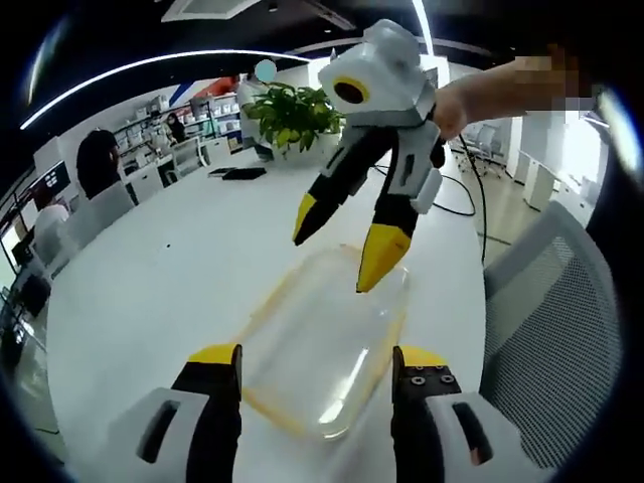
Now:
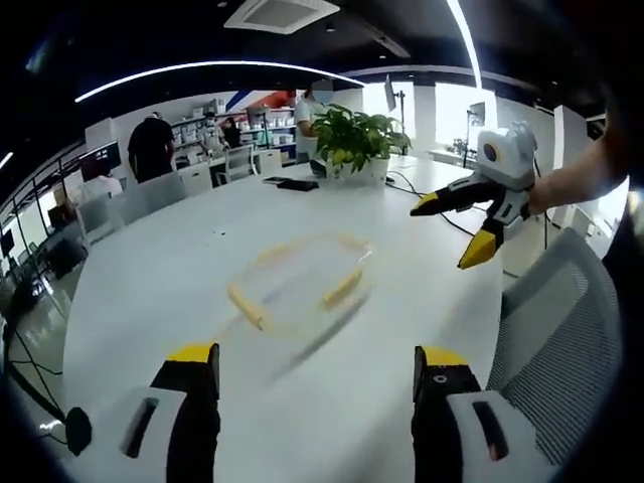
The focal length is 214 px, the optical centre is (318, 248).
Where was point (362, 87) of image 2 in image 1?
[307, 63]
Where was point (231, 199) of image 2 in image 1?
[179, 200]
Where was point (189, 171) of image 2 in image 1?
[138, 175]
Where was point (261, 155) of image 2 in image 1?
[207, 146]
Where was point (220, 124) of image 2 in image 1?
[165, 121]
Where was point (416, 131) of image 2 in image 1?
hidden
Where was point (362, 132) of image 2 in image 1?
[308, 108]
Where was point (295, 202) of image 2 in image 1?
[243, 192]
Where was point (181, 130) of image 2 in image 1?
[126, 133]
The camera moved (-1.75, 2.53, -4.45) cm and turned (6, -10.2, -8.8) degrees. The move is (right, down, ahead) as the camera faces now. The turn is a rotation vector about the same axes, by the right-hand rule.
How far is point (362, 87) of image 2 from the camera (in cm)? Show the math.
Same point in image 1: (307, 63)
Lens distortion: too large to triangulate
Depth ≈ 497.9 cm
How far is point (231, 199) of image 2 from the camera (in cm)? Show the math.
Same point in image 1: (179, 200)
Lens distortion: too large to triangulate
Depth ≈ 74.6 cm
